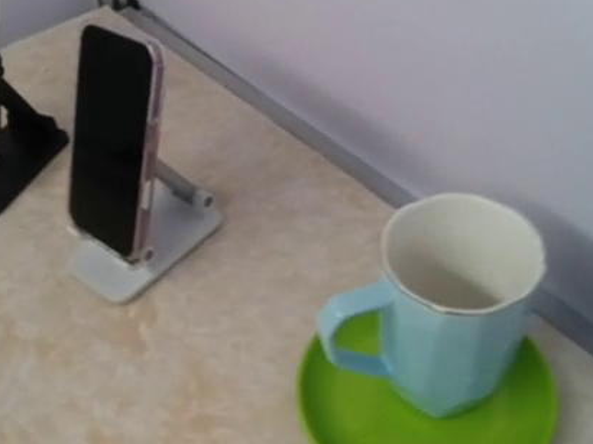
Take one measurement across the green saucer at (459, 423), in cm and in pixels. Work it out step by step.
Real size ~ 14.2 cm
Opposite edges: (302, 422), (554, 424)
Size in pixels = sqrt((554 - 302)**2 + (424 - 422)**2) = 252 px
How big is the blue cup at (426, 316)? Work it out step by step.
Real size ~ 11.4 cm
Opposite edges: (391, 383), (488, 200)
Size in pixels = sqrt((488 - 391)**2 + (383 - 200)**2) = 207 px
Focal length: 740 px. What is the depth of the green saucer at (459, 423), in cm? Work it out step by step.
Depth = focal length * real size / size in pixels = 740 * 14.2 / 252 = 41.7 cm
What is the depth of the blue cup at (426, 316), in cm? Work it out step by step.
Depth = focal length * real size / size in pixels = 740 * 11.4 / 207 = 40.8 cm
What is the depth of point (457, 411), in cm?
39.8
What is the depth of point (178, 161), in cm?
61.9
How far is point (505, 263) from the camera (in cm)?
37.9
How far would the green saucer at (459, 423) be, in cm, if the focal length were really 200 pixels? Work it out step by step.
Depth = focal length * real size / size in pixels = 200 * 14.2 / 252 = 11.3 cm
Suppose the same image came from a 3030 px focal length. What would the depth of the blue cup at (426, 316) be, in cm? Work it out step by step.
Depth = focal length * real size / size in pixels = 3030 * 11.4 / 207 = 166.9 cm
